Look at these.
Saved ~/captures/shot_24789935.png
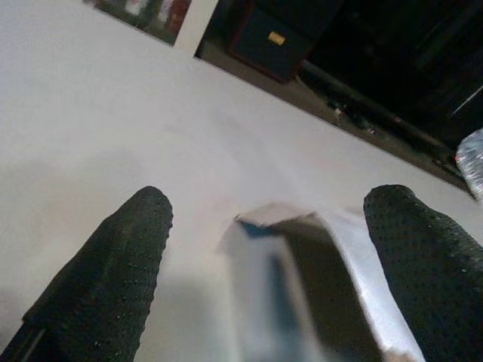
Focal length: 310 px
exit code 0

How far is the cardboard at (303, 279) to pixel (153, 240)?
13.8 cm
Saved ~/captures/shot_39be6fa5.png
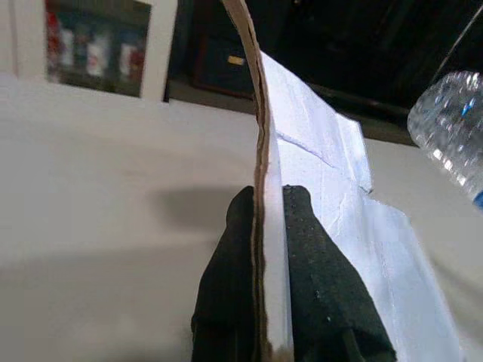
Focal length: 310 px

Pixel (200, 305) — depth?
6.4 cm
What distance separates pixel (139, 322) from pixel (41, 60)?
79.9 cm
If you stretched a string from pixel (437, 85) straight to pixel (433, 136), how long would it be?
3.1 cm
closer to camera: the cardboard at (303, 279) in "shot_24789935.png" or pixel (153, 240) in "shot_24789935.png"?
pixel (153, 240) in "shot_24789935.png"
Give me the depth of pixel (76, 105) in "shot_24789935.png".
21.3 cm
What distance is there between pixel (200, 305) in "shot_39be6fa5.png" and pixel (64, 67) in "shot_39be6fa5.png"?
90.5 cm
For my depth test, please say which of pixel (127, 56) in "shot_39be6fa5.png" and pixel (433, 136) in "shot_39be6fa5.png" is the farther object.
pixel (127, 56) in "shot_39be6fa5.png"
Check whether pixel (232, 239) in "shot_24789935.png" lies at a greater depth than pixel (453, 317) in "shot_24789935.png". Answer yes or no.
yes
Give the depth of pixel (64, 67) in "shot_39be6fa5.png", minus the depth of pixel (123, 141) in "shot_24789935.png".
56.7 cm
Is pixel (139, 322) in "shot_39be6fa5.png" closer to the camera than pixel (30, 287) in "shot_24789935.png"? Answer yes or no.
no
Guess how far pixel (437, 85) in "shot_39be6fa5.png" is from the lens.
18.2 cm
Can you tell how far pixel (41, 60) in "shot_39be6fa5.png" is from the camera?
72.4 cm
